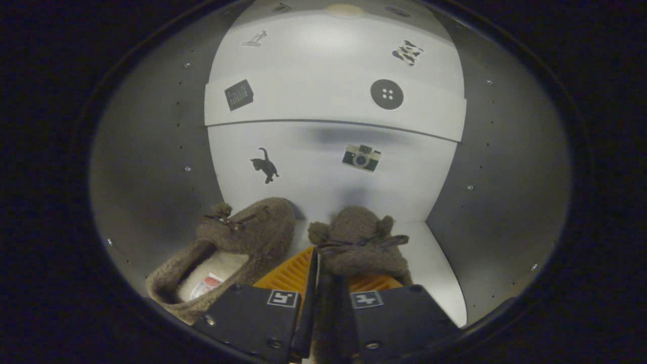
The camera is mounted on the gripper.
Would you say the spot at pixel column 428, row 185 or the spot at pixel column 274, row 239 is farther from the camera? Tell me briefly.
The spot at pixel column 428, row 185 is the more distant one.
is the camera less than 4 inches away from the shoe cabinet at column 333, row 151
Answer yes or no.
No
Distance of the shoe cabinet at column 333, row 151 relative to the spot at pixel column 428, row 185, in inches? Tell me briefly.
Just about 5.7 inches.
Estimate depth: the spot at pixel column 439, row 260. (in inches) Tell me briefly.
Around 6.9 inches.
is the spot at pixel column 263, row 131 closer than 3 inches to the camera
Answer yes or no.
No
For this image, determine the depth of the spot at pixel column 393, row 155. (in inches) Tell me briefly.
The depth is 7.2 inches.
